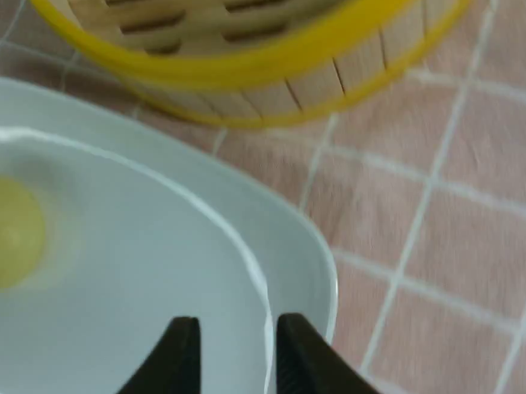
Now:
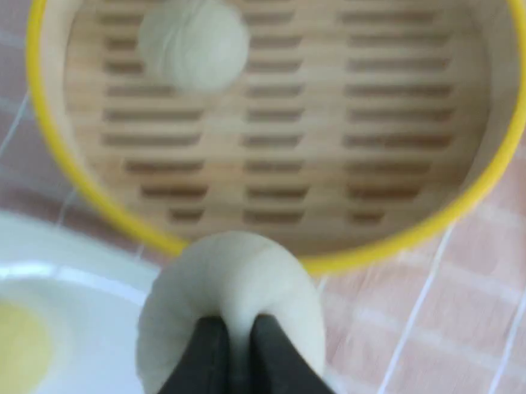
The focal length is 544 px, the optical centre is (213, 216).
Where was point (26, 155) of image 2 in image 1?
[33, 27]
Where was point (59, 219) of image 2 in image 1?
[62, 87]
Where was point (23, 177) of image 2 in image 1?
[30, 48]
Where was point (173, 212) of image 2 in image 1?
[152, 48]
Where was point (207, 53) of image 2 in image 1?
out of view
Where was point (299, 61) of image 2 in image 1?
out of view
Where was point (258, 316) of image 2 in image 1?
on the gripper
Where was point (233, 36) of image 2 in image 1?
out of view
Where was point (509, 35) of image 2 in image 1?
out of view
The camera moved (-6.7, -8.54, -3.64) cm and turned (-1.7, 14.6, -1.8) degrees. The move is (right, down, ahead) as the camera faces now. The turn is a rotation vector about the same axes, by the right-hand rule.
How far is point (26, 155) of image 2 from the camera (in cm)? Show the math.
Match in image 1: (33, 27)
Lens distortion: small
Corrected for the turn = (33, 27) rotated by (1.7, -14.6, 1.8) degrees = (-135, -26)
Shift in y = -26 − 155 = -181 px
Pixels from centre = -26 − 216 = -242 px
Depth = (focal length × move down − pixels from centre × move ahead) ÷ shift = (544 × (-8.54) − (-242) × (-3.64)) ÷ (-181) = (-4645.76 − 880.88) ÷ (-181) = -5526.64 ÷ (-181) = 30.5 cm
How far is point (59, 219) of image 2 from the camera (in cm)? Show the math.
Match in image 1: (62, 87)
Lens distortion: small
Corrected for the turn = (62, 87) rotated by (1.7, -14.6, 1.8) degrees = (-99, 46)
Shift in y = 46 − 219 = -173 px
Pixels from centre = 46 − 216 = -170 px
Depth = (focal length × move down − pixels from centre × move ahead) ÷ shift = (544 × (-8.54) − (-170) × (-3.64)) ÷ (-173) = (-4645.76 − 618.8) ÷ (-173) = -5264.56 ÷ (-173) = 30.4 cm
